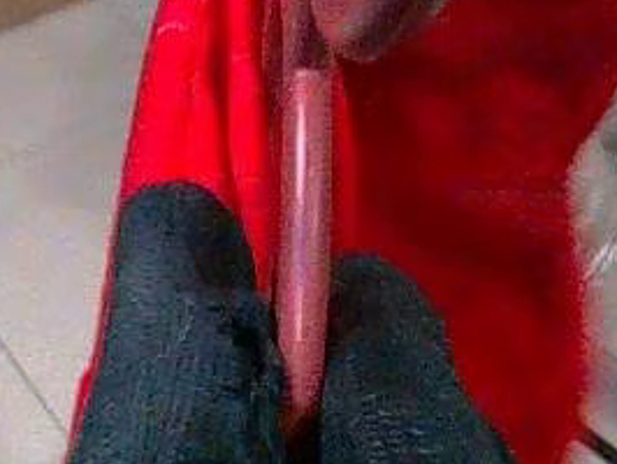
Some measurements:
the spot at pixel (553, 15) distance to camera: 14 cm
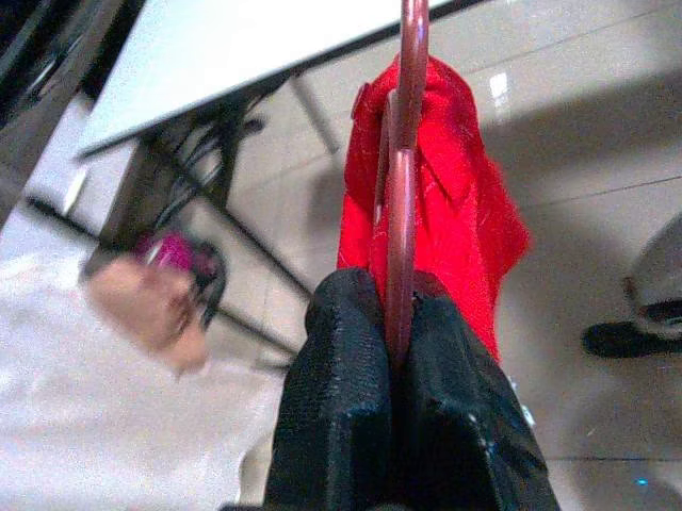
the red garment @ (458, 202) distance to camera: 11 cm
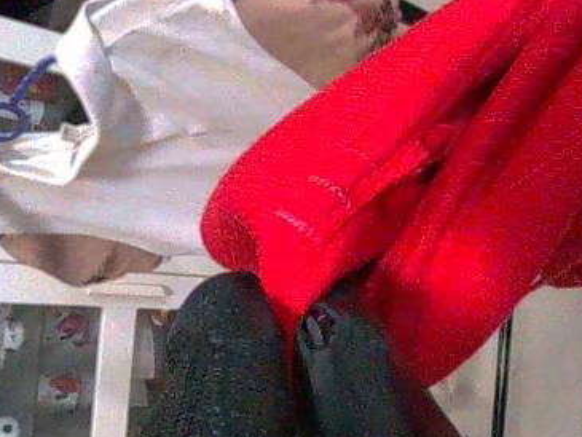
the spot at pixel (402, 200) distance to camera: 9 cm
